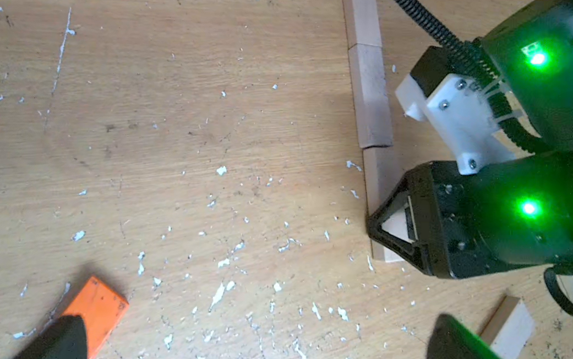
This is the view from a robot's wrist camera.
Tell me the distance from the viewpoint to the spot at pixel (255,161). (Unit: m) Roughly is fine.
It's 0.29m away.
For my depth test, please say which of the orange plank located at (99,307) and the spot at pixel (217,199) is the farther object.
I'd go with the spot at pixel (217,199).
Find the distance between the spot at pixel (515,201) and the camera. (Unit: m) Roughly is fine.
0.21m from the camera.
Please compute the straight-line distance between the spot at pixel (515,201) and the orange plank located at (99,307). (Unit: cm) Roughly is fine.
About 24cm, straight-line.
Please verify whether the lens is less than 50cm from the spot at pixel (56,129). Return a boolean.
True
